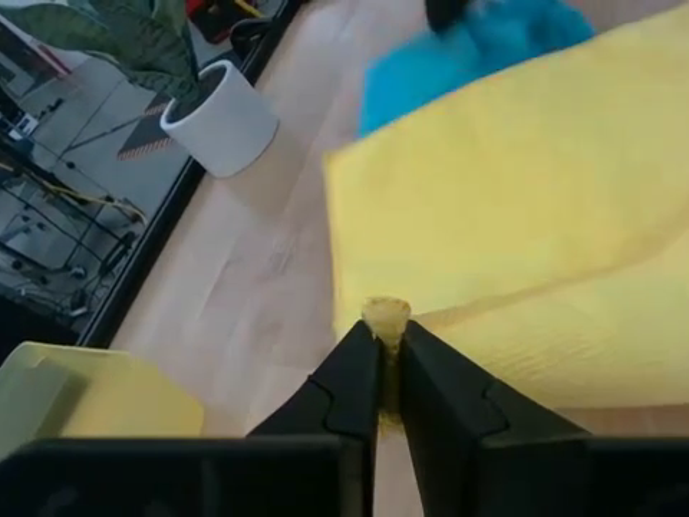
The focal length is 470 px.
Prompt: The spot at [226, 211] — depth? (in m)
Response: It's about 0.46 m away.

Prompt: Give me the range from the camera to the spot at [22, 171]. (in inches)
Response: About 114 in from the camera.

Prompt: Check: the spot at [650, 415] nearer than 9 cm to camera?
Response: No.

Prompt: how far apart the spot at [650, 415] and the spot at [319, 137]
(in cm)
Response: About 35 cm apart.

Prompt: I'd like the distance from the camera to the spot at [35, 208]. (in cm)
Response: Looks like 302 cm.

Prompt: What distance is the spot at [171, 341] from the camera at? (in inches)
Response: Depth: 15 in.

